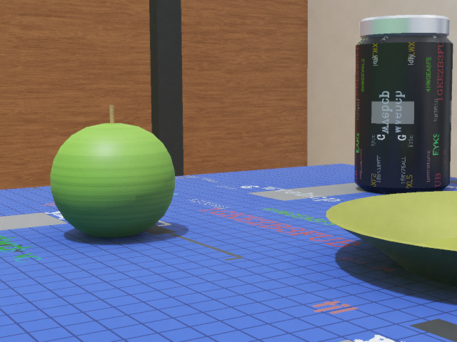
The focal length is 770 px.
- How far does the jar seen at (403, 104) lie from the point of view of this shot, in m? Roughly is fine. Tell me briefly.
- 0.6m or so.
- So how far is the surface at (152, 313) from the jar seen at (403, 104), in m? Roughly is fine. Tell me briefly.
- approx 0.3m
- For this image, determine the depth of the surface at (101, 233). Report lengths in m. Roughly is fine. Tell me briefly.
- Its depth is about 0.4m.
